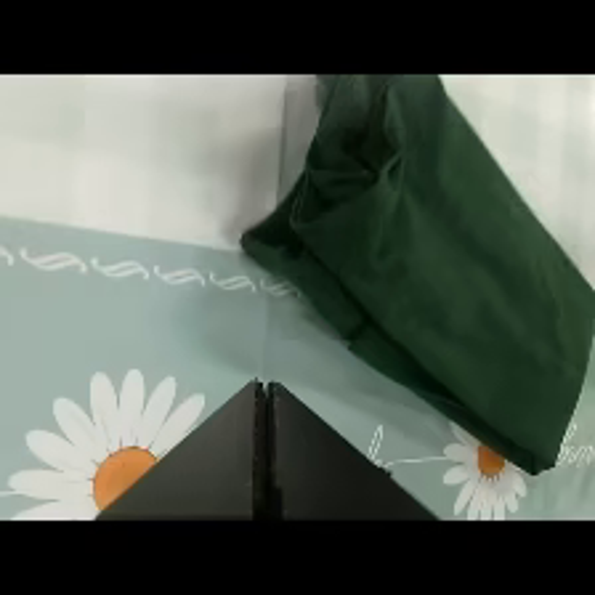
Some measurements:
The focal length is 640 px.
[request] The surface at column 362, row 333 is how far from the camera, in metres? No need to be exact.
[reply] 0.43 metres
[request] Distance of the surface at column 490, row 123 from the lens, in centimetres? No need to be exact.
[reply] 51 centimetres
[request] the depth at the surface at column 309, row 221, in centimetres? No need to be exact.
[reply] 40 centimetres
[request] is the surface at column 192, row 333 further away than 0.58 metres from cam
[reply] No
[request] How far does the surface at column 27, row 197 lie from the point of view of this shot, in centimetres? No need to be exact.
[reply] 31 centimetres
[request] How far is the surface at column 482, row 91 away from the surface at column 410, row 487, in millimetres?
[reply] 313 millimetres
